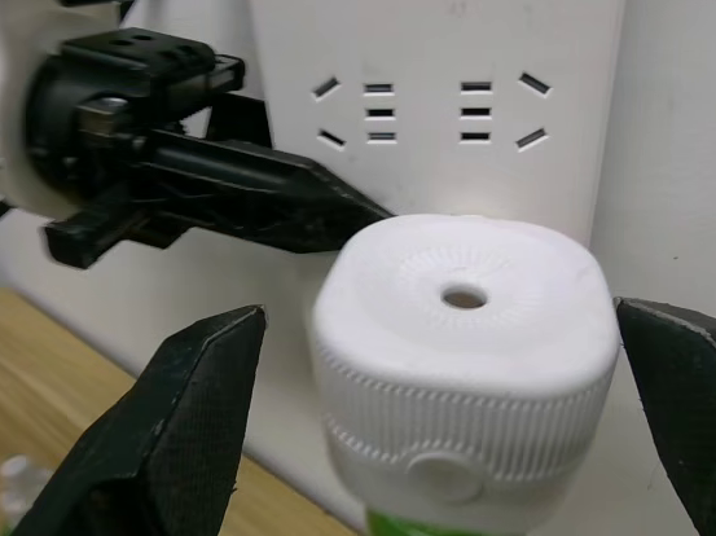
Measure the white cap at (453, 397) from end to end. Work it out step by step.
Physical size ≈ 6.6 cm
Endpoints: (433, 522), (484, 220)
Size in the image = sqrt((484 - 433)^2 + (522 - 220)^2) = 306 px
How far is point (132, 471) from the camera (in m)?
0.056
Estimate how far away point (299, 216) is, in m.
0.136
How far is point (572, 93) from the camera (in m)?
0.122
